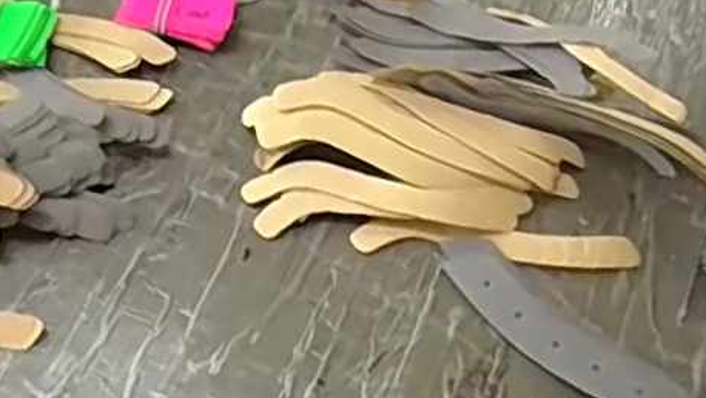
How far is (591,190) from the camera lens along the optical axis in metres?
0.512

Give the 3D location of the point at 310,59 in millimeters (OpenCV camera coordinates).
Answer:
(-26, -87, 559)

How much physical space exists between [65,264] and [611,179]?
0.995ft

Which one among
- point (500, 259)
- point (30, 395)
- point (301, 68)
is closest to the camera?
point (30, 395)

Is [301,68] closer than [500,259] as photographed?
No

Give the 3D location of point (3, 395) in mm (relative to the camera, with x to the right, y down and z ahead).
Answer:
(-166, 93, 428)

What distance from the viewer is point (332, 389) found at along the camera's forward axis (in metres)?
0.437

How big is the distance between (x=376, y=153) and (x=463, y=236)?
6.6 cm

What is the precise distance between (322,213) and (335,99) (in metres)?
0.071

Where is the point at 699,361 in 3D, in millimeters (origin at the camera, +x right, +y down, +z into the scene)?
(168, 79, 453)

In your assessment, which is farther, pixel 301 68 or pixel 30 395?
pixel 301 68

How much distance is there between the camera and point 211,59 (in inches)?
21.78

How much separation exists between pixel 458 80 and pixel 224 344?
0.200 meters

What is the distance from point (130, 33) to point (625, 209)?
1.009 ft

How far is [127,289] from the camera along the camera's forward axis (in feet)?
1.518

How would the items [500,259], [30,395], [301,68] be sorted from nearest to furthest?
1. [30,395]
2. [500,259]
3. [301,68]

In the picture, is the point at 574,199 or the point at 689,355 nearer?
the point at 689,355

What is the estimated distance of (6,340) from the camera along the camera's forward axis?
0.439m

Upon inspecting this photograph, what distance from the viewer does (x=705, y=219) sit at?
0.501 meters

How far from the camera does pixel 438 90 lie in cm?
52.3

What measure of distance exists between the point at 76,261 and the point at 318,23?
0.703 ft

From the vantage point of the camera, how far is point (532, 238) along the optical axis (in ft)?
1.586

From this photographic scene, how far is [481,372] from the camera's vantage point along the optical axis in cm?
44.5
